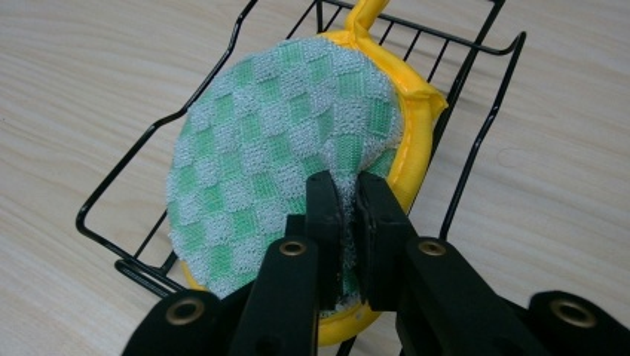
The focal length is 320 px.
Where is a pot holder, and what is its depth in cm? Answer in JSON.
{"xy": [320, 106], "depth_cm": 11.4}
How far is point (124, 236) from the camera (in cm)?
19.4
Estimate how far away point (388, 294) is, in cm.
7.7
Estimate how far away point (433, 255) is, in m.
0.068
